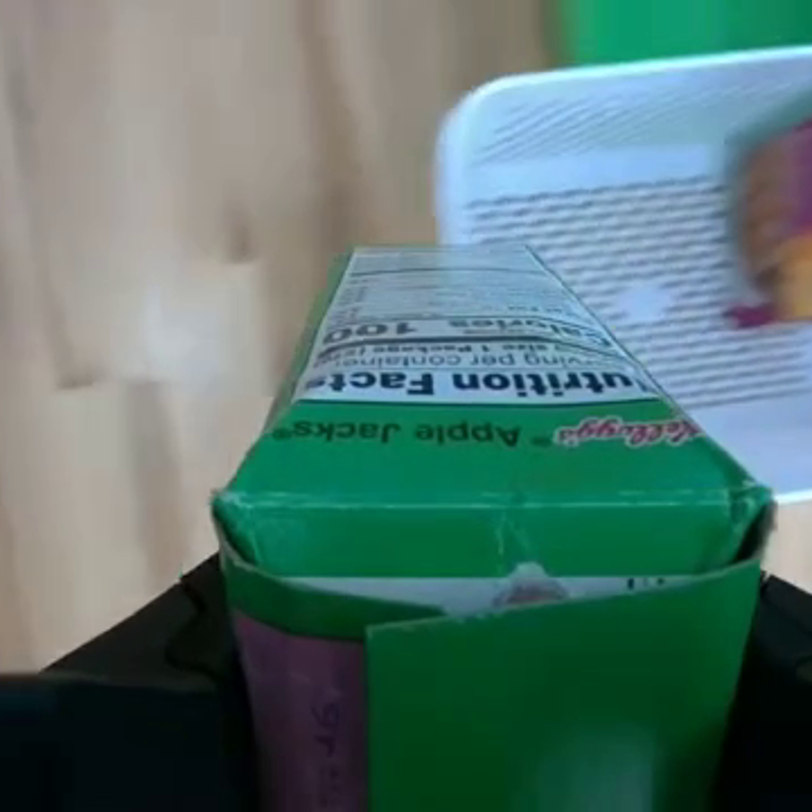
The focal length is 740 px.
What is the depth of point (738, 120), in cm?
28.6
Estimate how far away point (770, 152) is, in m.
0.29
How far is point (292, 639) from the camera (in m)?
0.06
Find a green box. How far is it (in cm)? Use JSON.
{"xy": [492, 519], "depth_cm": 5.6}
